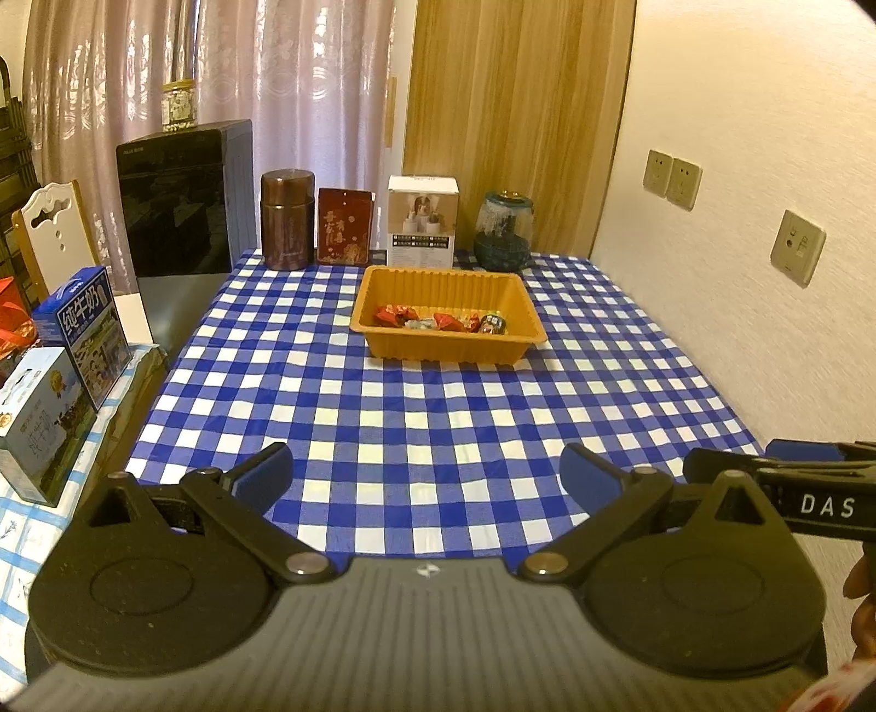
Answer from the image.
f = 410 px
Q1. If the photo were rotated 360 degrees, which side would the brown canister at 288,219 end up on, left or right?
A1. left

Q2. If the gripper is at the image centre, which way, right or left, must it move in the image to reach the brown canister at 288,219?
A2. left

